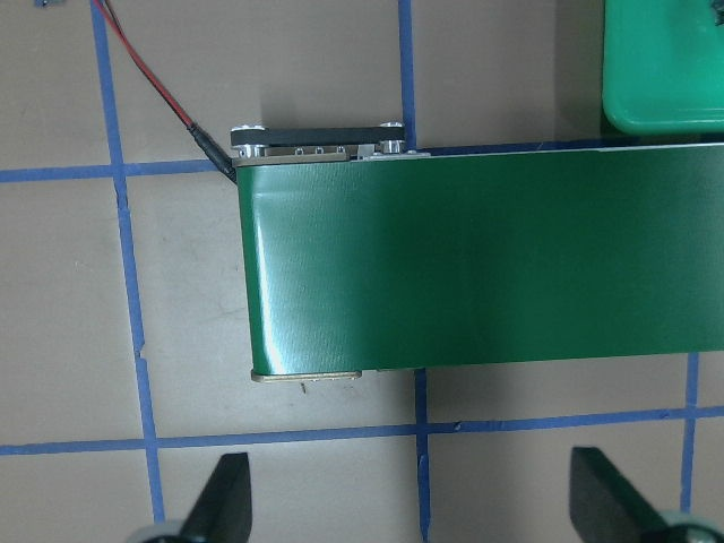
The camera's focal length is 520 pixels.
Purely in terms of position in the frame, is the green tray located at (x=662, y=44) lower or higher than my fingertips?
Higher.
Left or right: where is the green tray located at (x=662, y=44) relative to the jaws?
Right.
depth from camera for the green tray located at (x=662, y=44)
About 411 millimeters.
